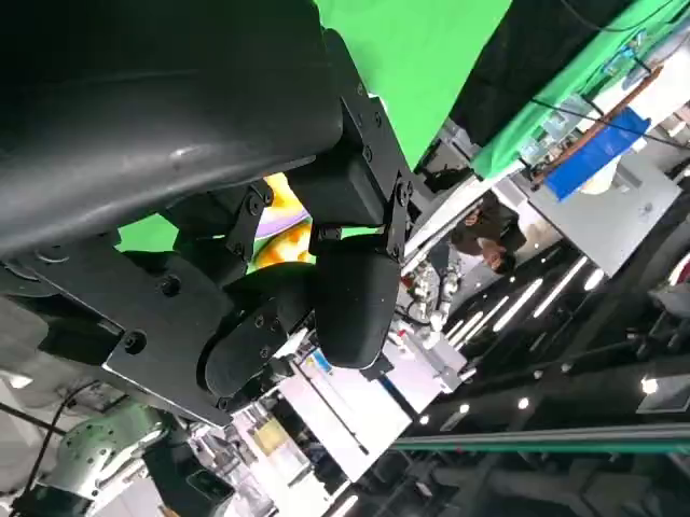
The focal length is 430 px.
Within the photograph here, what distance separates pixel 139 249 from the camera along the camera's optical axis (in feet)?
1.171

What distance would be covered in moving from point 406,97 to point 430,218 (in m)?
0.811

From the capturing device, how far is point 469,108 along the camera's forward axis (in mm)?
1010

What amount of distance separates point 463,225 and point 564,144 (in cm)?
183.1

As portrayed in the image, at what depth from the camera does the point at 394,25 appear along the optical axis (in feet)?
1.232

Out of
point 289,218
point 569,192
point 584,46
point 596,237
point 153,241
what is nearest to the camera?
point 153,241

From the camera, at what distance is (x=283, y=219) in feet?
1.597

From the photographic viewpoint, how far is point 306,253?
618mm

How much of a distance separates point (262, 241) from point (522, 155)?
747 mm

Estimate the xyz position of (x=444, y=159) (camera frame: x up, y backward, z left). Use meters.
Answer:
(0.724, -3.053, -0.674)

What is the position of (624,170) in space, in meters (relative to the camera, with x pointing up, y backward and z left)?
(0.307, -1.436, -0.935)

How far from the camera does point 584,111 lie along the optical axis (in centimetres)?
88.0

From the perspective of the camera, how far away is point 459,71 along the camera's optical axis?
0.602 meters

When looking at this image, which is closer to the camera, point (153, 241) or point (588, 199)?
point (153, 241)

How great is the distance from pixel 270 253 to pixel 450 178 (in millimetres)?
2535

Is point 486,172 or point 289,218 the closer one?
point 289,218

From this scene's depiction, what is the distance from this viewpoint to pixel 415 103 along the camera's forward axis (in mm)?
571

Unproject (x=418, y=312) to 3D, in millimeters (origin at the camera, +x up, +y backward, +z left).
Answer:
(-321, -2586, -412)

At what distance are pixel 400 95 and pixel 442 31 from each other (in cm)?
8.3

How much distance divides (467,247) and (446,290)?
57.2 centimetres

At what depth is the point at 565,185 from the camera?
104.5cm

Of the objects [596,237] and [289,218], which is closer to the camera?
[289,218]

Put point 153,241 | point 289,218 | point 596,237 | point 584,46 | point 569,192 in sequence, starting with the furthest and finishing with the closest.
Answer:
point 596,237 > point 569,192 > point 584,46 > point 289,218 > point 153,241
